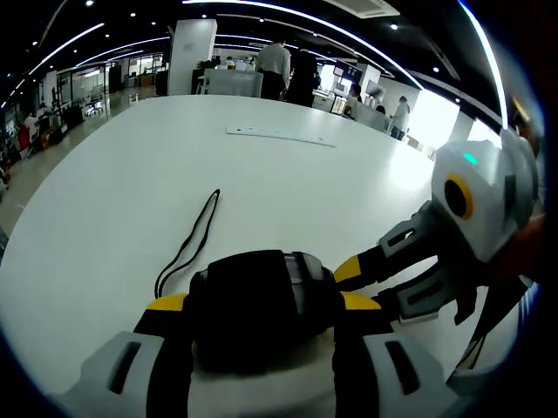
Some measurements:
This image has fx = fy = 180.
Input: How much is the distance from pixel (153, 241) to the black tape measure at pixel (261, 305)? In cm, please. A rough figure will do.
Output: Close to 14 centimeters.
Input: Am I right that pixel (163, 156) is closer to the camera than the black tape measure at pixel (261, 305), or not? Answer yes or no.
Output: no
Input: What's the camera's distance to pixel (200, 64)? In cm, please. A rough figure will do.
Output: Maybe 233 centimeters.
Input: Between pixel (200, 124) and pixel (340, 120), how much farther out is the latter? In cm, please. A rough figure will do.
Output: Around 47 centimeters deeper.
Input: which is deeper pixel (370, 122) or pixel (153, 241)
Output: Pixel (370, 122) is the more distant one.
Input: Quick one: depth of pixel (147, 78)? In cm, please. A rough figure will do.
Output: It's roughly 333 centimeters from the lens.
